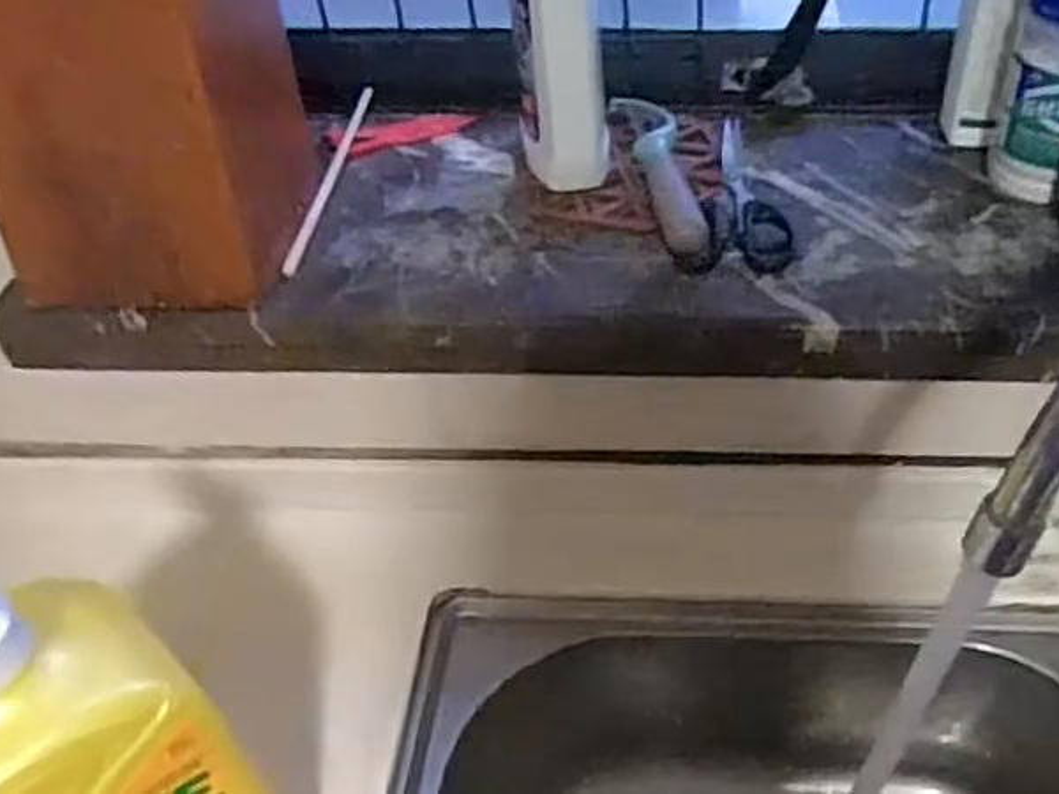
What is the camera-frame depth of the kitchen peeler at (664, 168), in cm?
59.0
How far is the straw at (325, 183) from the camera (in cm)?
61.6
